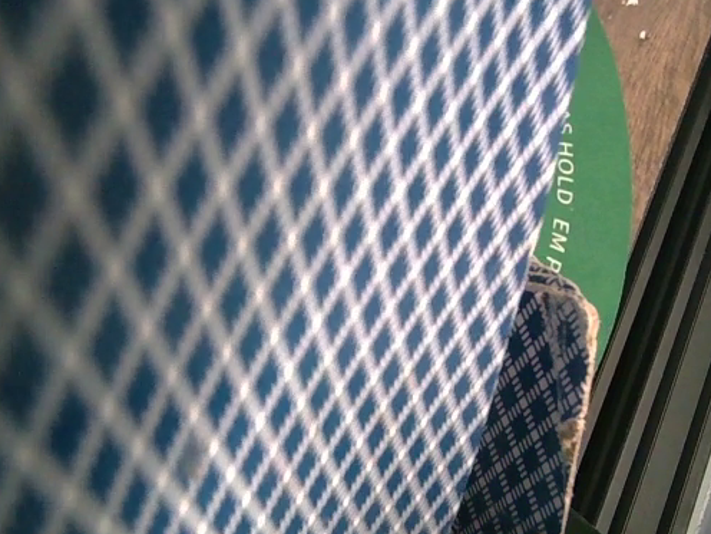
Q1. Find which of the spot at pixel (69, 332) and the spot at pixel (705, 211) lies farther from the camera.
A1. I think the spot at pixel (705, 211).

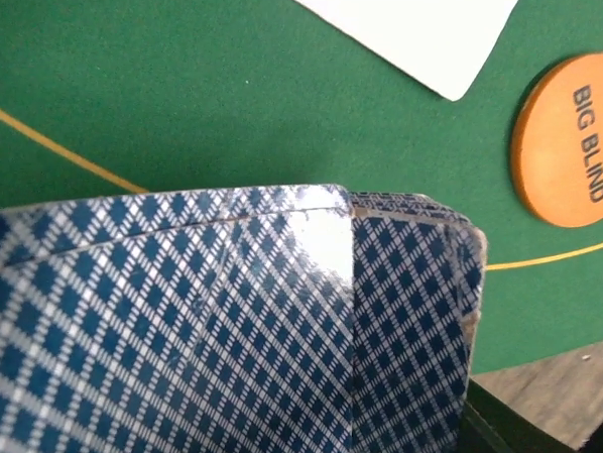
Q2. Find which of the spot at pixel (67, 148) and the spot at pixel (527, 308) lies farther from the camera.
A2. I think the spot at pixel (527, 308).

